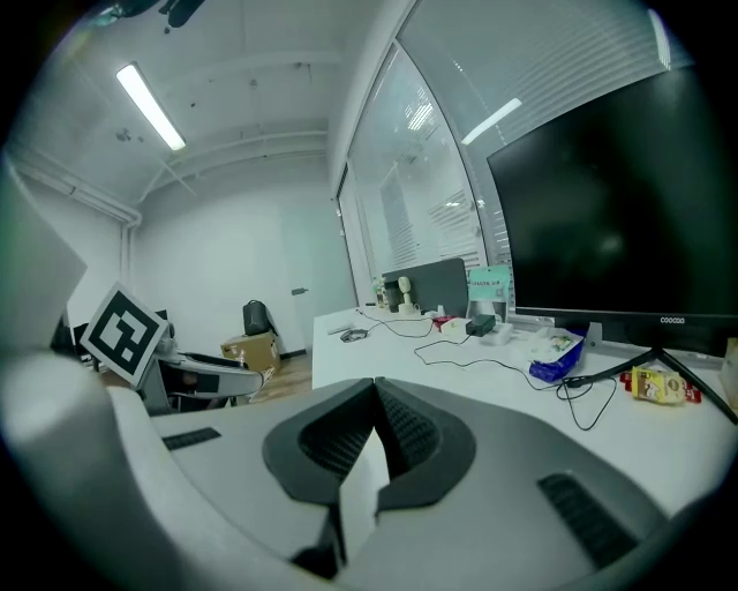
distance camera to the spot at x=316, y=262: 2.47 meters.
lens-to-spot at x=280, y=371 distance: 2.11 meters.
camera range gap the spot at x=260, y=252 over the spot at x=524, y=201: 2.01 meters.
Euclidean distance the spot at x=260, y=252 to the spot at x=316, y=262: 0.86 meters.
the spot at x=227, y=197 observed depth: 2.11 meters.
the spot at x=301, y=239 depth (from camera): 2.42 meters.
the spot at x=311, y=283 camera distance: 2.45 meters.
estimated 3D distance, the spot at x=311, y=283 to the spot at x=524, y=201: 2.49 meters.
